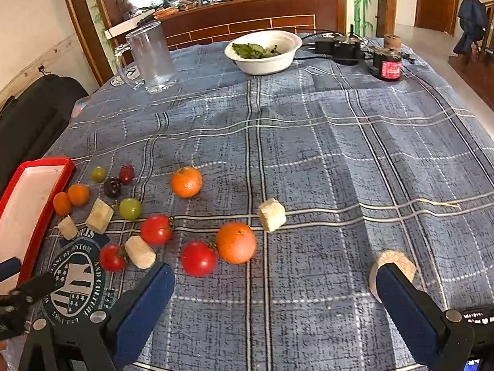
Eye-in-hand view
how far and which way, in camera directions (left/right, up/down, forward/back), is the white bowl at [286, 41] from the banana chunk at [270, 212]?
2.8 centimeters to the right, 33.0 centimeters up and 21.8 centimeters forward
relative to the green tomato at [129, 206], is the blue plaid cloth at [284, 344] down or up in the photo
down
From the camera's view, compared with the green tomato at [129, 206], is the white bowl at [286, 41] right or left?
right
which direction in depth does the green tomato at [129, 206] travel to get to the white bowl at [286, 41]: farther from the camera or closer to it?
farther
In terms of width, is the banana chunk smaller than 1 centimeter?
no
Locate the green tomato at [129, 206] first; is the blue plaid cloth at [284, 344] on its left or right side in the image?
right
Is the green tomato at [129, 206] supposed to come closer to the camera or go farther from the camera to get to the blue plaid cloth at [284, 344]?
closer
